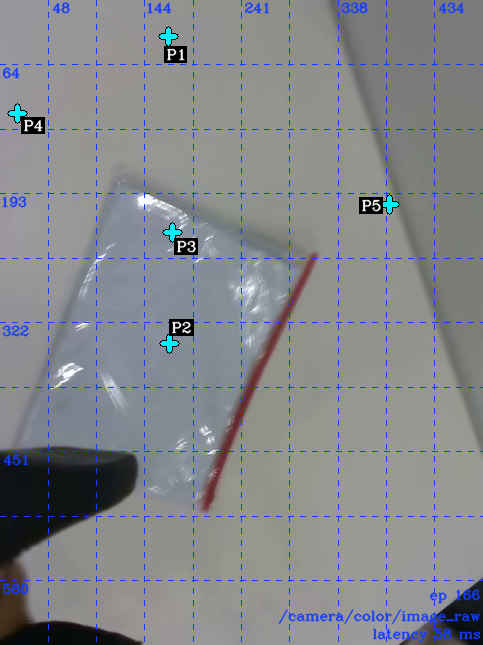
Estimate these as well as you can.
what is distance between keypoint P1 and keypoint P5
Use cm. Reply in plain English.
My estimate is 31.3 centimeters.
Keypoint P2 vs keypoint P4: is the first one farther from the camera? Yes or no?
yes
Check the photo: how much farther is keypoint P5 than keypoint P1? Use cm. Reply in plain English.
Keypoint P5 is farther by 13.6 centimeters.
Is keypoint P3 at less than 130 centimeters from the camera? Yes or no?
yes
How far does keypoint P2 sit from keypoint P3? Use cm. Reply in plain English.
Just about 11.9 centimeters.
